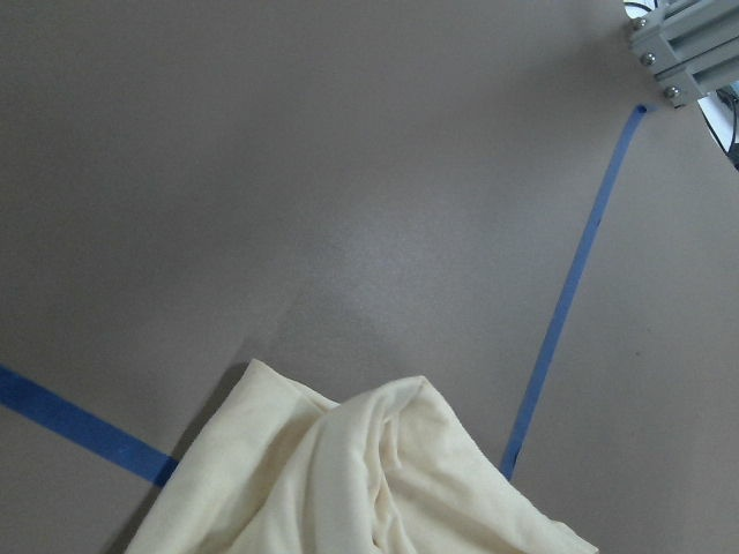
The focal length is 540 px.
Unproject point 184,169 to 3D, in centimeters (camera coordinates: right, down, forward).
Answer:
(-7.1, -4.2, 20.5)

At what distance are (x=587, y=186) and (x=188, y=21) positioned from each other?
245 mm

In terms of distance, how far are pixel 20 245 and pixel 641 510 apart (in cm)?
35.0

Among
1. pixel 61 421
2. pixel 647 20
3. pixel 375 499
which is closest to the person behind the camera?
pixel 61 421

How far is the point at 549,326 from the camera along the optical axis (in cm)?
30.2

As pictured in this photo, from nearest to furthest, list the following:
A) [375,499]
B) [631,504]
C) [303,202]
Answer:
[375,499] < [303,202] < [631,504]

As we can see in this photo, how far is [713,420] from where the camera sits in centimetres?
37.7

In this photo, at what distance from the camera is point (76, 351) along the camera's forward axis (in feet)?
0.587

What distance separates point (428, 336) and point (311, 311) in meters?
0.063

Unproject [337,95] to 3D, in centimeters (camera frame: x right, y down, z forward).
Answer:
(-1.5, -8.5, 24.6)

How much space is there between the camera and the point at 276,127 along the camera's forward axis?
228 mm

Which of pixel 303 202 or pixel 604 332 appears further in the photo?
pixel 604 332

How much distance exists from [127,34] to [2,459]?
0.504 ft

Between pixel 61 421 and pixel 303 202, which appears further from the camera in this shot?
pixel 303 202

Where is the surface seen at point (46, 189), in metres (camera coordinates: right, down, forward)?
(-0.109, -0.030, 0.180)

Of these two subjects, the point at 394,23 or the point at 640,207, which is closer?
the point at 394,23

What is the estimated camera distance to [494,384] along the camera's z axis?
10.81 inches

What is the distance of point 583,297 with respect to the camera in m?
0.321

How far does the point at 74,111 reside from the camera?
18.8cm

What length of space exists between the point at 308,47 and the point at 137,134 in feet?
0.290

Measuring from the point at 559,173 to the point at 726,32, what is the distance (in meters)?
0.147

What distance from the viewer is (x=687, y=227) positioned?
0.391 m

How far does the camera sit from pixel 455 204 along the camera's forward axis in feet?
0.906
